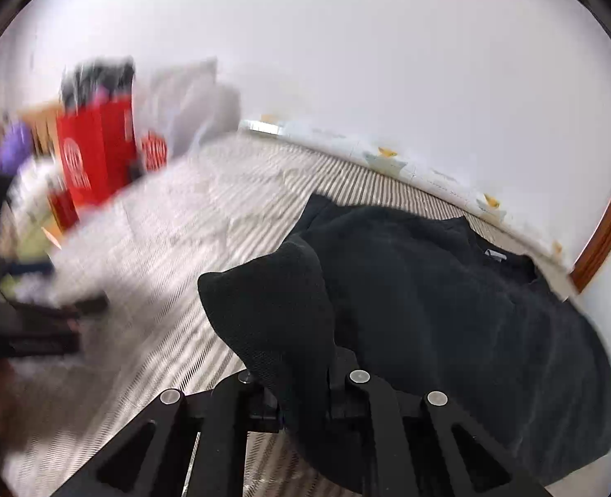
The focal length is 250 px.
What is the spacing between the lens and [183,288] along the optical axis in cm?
19.9

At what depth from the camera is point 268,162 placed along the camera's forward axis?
1.479 feet

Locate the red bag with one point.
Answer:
[93,159]

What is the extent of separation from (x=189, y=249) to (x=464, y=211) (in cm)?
49.8

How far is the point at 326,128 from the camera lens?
48.3 centimetres

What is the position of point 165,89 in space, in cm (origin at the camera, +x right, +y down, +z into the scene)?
(-26.9, -31.2, 36.7)

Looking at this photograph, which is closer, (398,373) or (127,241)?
(398,373)

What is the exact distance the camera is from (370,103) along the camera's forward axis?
437 mm

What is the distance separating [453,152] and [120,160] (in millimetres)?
751

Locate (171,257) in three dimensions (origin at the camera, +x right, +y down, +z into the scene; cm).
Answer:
(-13.0, 0.8, 22.2)

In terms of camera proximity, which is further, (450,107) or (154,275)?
(450,107)

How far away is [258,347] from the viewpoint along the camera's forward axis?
0.083 m

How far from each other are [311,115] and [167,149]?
0.303m

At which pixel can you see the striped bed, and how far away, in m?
(217,213), 0.299 m

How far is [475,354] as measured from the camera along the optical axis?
0.515ft

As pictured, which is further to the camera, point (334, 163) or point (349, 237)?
point (334, 163)

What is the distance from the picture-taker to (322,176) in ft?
1.399

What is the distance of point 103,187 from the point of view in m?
0.433

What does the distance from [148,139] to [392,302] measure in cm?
55.0

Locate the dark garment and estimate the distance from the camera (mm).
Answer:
(443, 312), 186 mm
